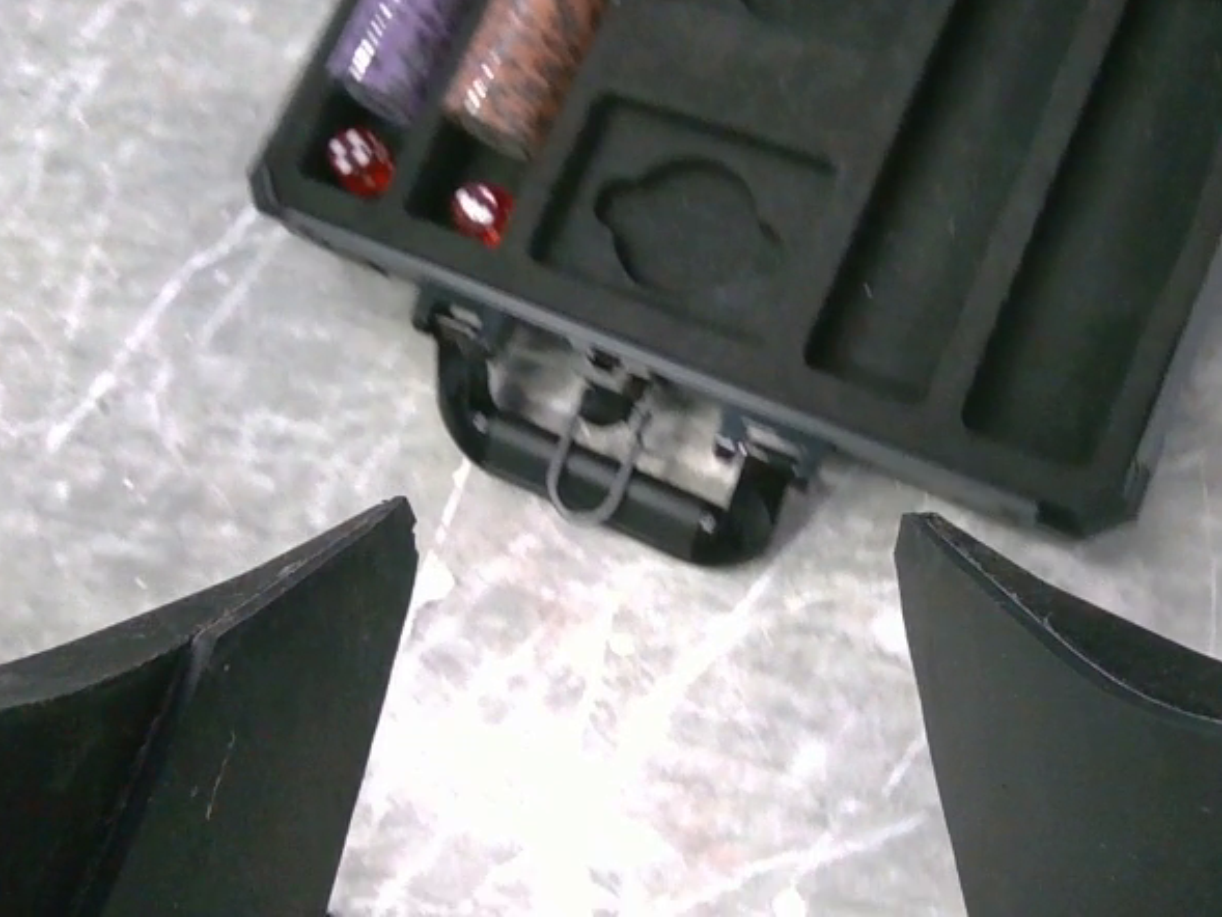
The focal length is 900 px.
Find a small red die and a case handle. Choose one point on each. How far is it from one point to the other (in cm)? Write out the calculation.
Small red die: at (362, 160), depth ≈ 34.2 cm
Case handle: at (710, 534), depth ≈ 31.2 cm
Offset in the image plane ≈ 19.1 cm
Depth offset = 34.2 - 31.2 = 3.0 cm
Straight-line distance = √(offset in the image plane² + depth offset²) = √(19.1² + 3.0²) = 19.3 cm
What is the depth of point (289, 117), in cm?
34.5
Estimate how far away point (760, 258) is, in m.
0.313
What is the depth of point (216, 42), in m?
0.424
